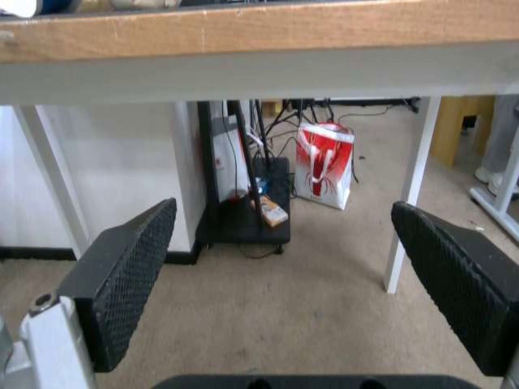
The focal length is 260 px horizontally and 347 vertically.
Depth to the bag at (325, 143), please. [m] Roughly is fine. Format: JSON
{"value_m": 1.31}
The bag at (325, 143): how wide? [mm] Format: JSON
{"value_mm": 279}
